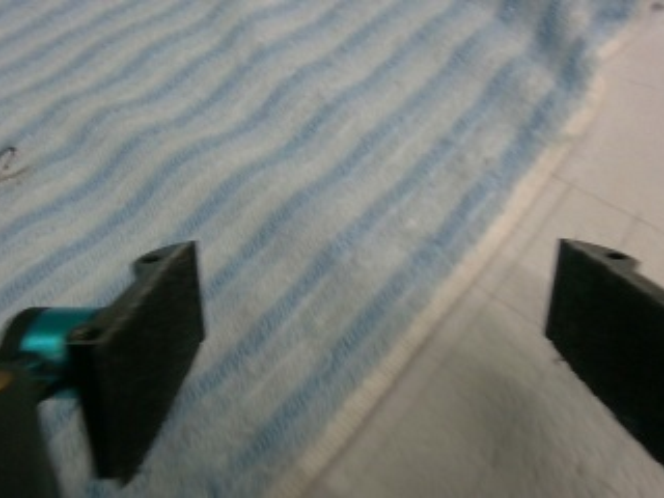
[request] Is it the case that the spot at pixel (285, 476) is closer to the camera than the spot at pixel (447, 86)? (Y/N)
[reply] Y
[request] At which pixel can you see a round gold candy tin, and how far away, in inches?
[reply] I don't see a round gold candy tin.
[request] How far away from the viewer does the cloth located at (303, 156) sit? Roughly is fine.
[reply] Maybe 6 inches.
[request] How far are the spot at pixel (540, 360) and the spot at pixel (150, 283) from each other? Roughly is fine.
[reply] About 4 inches.
